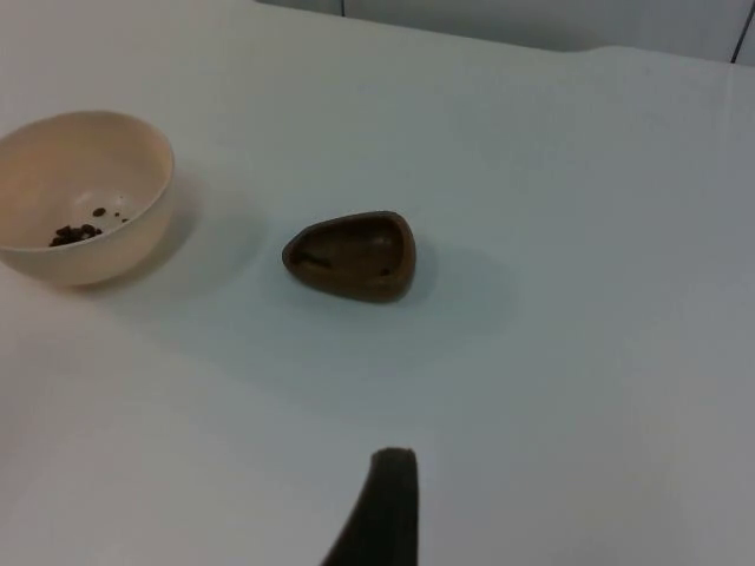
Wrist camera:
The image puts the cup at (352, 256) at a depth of 52.2 centimeters.
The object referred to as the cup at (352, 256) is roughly 9.4 centimeters long.
